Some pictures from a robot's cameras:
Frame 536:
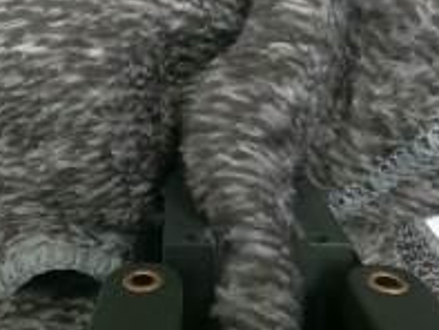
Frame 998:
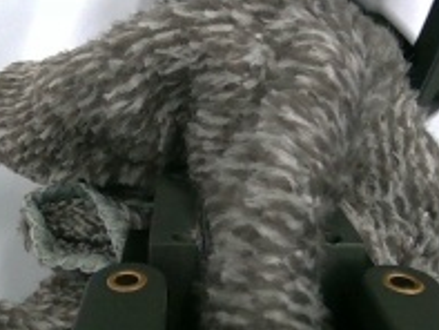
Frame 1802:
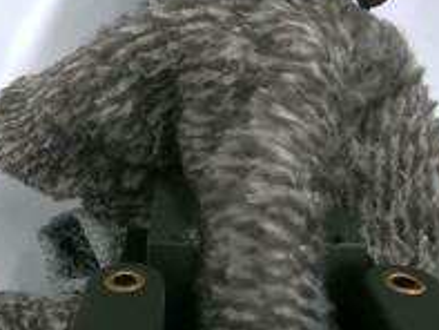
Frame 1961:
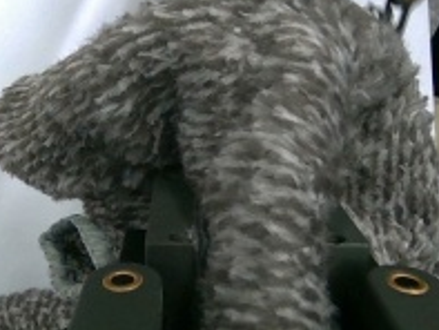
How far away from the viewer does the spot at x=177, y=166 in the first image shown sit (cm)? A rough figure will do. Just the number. 10
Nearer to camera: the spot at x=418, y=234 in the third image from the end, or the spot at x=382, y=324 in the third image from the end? spot at x=382, y=324 in the third image from the end
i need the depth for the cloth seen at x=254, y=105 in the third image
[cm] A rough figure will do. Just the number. 8
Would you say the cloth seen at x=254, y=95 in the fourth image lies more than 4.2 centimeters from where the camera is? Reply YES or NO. YES
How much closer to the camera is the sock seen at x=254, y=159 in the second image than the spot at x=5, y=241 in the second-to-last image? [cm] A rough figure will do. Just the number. 7
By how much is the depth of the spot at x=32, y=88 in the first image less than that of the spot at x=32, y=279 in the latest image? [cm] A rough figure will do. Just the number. 9
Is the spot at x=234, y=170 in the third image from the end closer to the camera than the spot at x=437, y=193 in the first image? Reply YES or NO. YES
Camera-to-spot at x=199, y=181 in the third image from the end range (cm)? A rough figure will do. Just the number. 8
